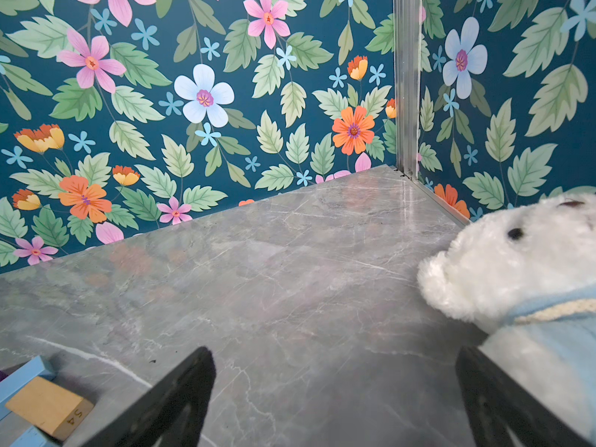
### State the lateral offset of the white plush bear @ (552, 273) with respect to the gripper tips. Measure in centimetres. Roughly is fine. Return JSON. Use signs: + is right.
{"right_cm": 13}

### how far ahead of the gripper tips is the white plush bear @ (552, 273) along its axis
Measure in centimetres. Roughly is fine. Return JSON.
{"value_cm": 5}

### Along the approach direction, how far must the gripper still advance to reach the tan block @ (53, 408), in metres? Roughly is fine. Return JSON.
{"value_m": 0.06}

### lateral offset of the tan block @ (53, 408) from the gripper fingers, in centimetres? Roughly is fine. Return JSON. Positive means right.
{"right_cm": -23}

